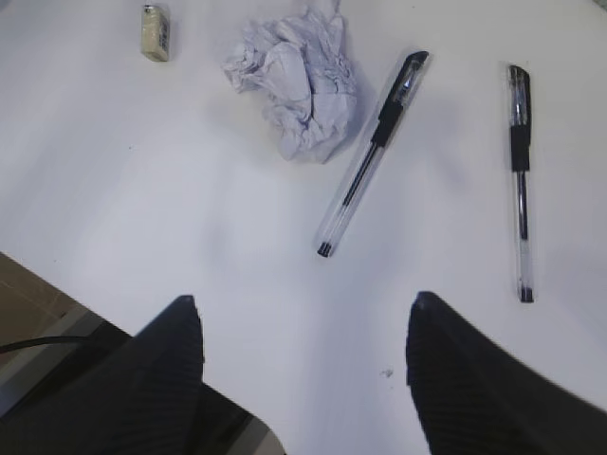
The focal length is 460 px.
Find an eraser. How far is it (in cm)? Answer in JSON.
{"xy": [155, 32], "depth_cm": 31.6}
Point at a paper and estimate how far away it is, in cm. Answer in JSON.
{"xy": [299, 81], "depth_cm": 28.2}
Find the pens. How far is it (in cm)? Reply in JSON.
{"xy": [373, 156], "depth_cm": 31.6}
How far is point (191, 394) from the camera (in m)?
0.109
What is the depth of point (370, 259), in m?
0.317
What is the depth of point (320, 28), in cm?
31.8
